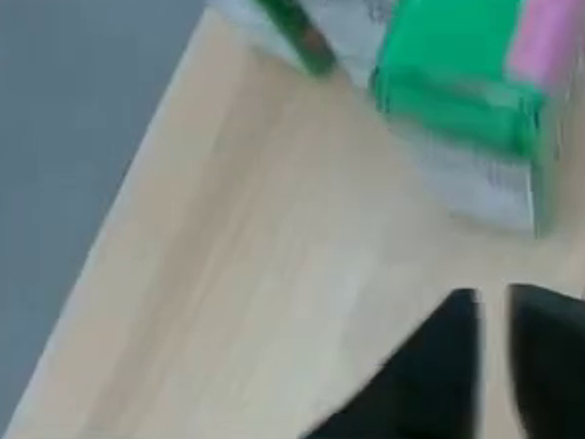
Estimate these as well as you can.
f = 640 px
range to the spot at (578,157): 9 inches.
range to the spot at (218,228): 11 inches.
range to the spot at (12,289): 60 inches.
